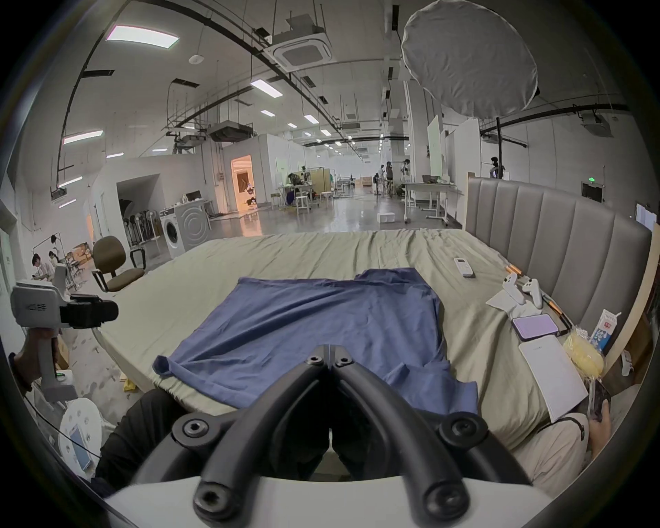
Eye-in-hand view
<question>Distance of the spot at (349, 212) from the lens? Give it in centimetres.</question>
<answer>I'd estimate 462.3 cm.</answer>
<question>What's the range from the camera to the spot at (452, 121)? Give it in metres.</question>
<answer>I'd estimate 4.252 m.</answer>
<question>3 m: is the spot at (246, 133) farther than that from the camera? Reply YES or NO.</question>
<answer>YES</answer>
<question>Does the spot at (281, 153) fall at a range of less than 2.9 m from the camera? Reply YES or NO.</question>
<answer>NO</answer>
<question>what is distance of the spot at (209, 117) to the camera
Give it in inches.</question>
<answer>190.8 in, roughly.</answer>
